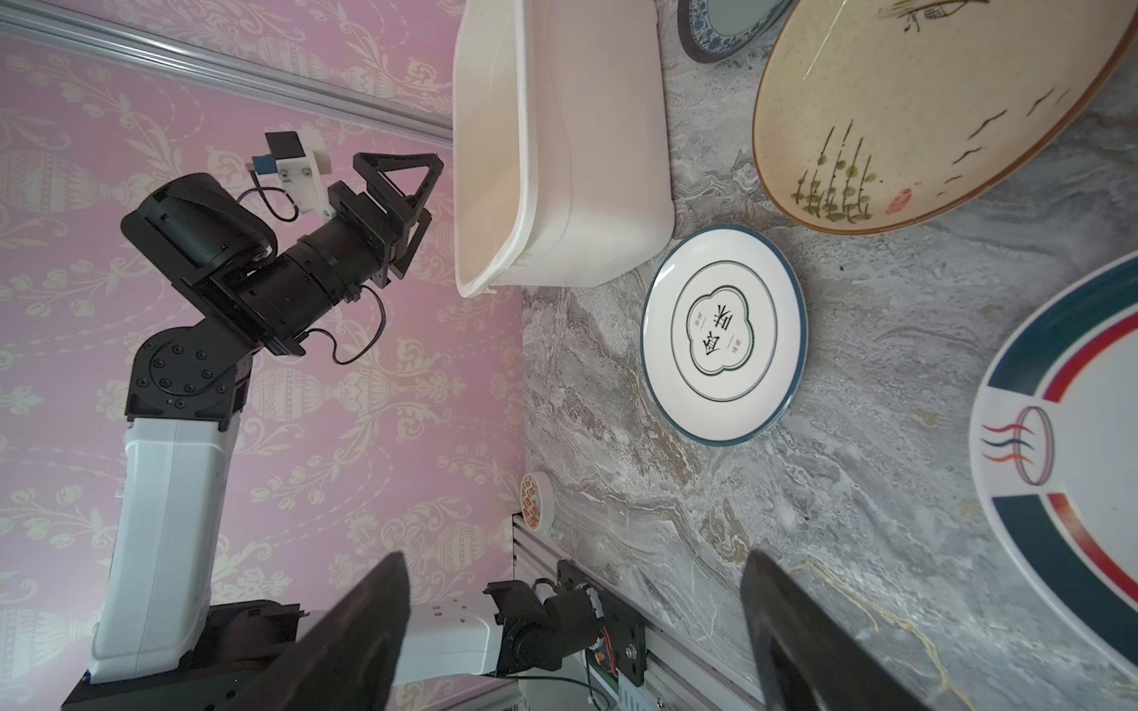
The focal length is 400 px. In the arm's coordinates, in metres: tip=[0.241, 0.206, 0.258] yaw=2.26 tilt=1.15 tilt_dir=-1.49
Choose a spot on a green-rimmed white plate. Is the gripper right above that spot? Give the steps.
Green-rimmed white plate: pixel (723, 332)
Spot straight below the gripper: (970, 477)
Gap right in the picture ≈ -0.160 m
Gap up in the picture ≈ 0.088 m
Picture right, in the arm's axes = (cos(yaw), sin(yaw)) = (cos(2.26), sin(2.26)) = (-0.636, 0.772)
Picture up, in the arm's axes = (-sin(yaw), cos(yaw)) = (-0.772, -0.636)
Move = gap right × picture right + gap up × picture up = -0.160 × (-0.636, 0.772) + 0.088 × (-0.772, -0.636) = (0.034, -0.179) m
New position = tip + move = (0.241, 0.206) + (0.034, -0.179) = (0.275, 0.027) m
Length of the move = √(0.034² + (-0.179)²) = 0.182 m
Lined up (within 0.02 m)? 0.182 ≥ 0.02, so no
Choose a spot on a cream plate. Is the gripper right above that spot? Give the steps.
Cream plate: pixel (923, 111)
Spot straight below the gripper: (970, 477)
Gap right in the picture ≈ -0.010 m
Gap up in the picture ≈ 0.194 m
Picture right, in the arm's axes = (cos(yaw), sin(yaw)) = (cos(2.26), sin(2.26)) = (-0.636, 0.772)
Picture up, in the arm's axes = (-sin(yaw), cos(yaw)) = (-0.772, -0.636)
Move = gap right × picture right + gap up × picture up = -0.010 × (-0.636, 0.772) + 0.194 × (-0.772, -0.636) = (-0.143, -0.131) m
New position = tip + move = (0.241, 0.206) + (-0.143, -0.131) = (0.098, 0.075) m
Length of the move = √((-0.143)² + (-0.131)²) = 0.194 m
Lined up (within 0.02 m)? 0.194 ≥ 0.02, so no
